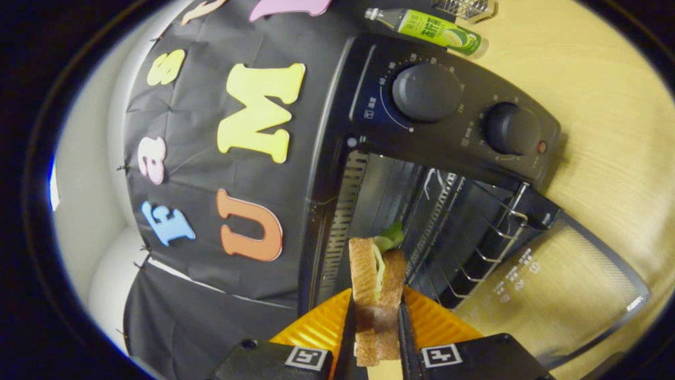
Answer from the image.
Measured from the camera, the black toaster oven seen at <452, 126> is 11.1 cm away.
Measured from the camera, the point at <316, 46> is 53.3 cm away.
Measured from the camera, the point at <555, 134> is 10.3 cm away.
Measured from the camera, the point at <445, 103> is 9.6 cm away.
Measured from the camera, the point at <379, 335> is 9.3 cm away.
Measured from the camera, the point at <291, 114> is 62.6 cm away.
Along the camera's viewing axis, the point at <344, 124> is 11.5 cm out.
